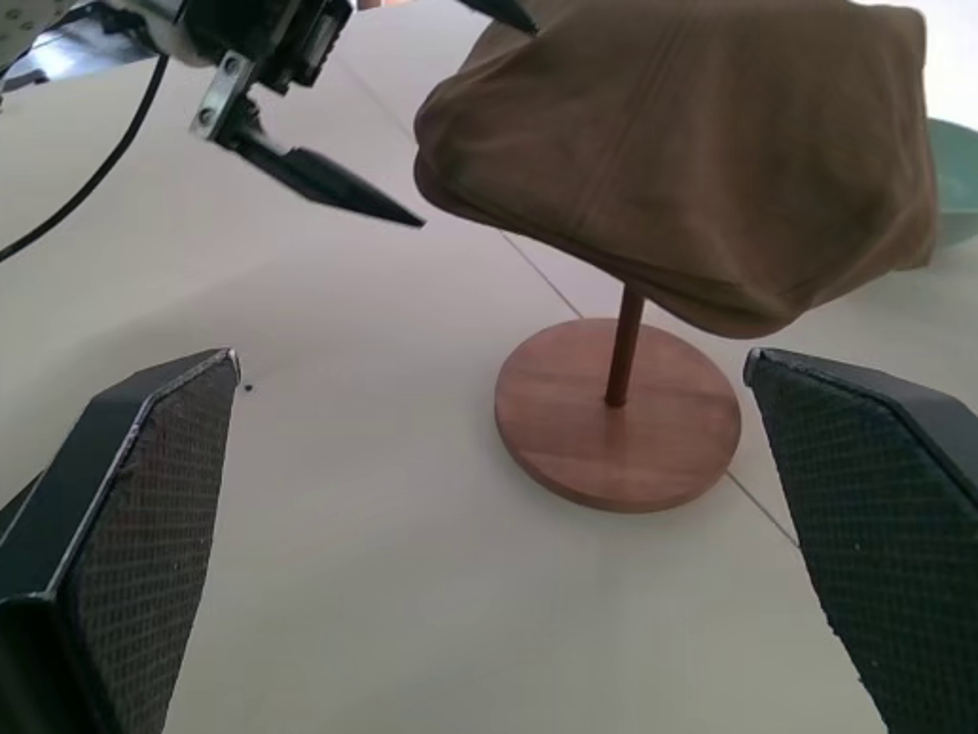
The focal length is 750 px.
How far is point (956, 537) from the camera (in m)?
0.065
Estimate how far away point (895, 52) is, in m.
0.257
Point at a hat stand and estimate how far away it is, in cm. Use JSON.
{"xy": [620, 406], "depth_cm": 41.4}
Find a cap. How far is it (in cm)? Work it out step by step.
Pixel: (702, 120)
Edges: (497, 25), (935, 229)
Span in pixels = √((935 − 497)² + (229 − 25)²) = 483 px
Physical span ≈ 17.8 cm
Depth = focal length × physical span / span in pixels = 750 × 17.8 / 483 = 27.6 cm
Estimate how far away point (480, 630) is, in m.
0.336
